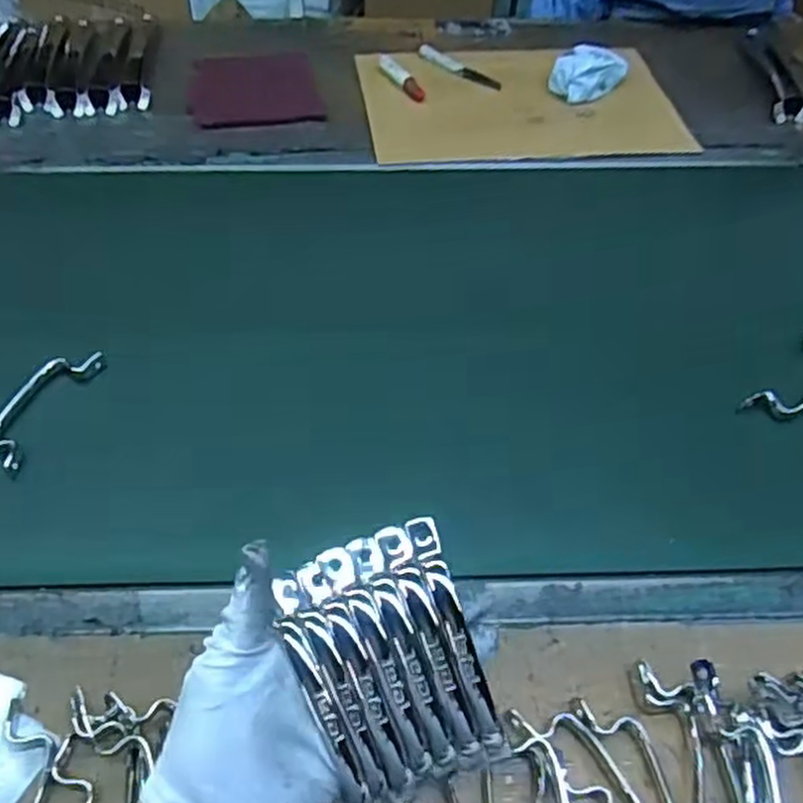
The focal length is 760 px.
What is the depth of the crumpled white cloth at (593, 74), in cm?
91.9
